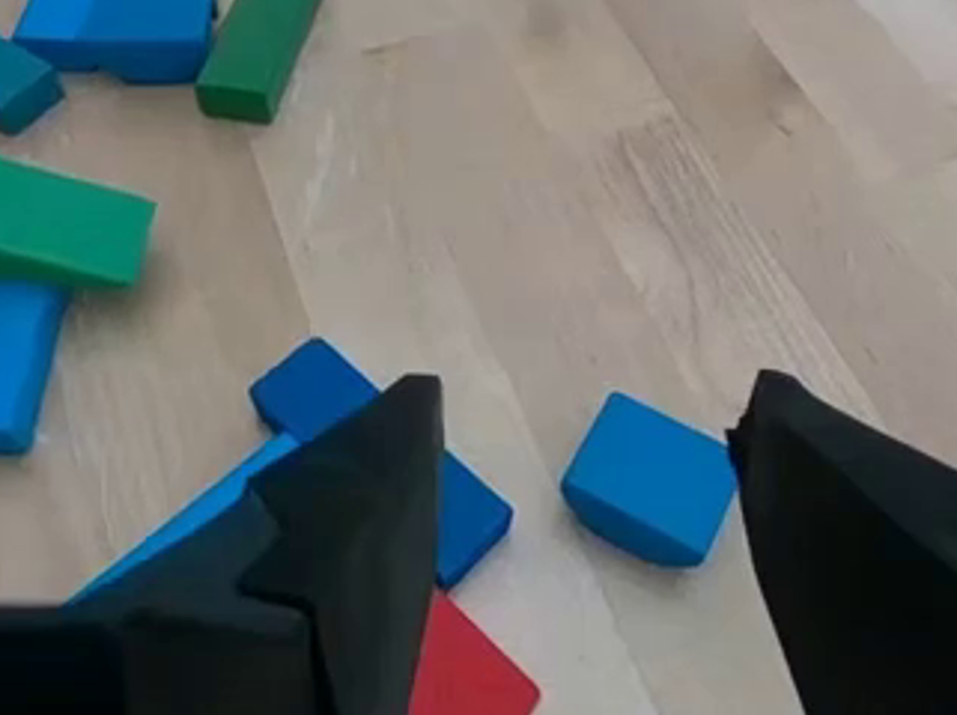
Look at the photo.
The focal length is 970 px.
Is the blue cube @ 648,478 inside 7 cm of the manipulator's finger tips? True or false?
false
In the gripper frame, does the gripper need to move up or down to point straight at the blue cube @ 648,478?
down
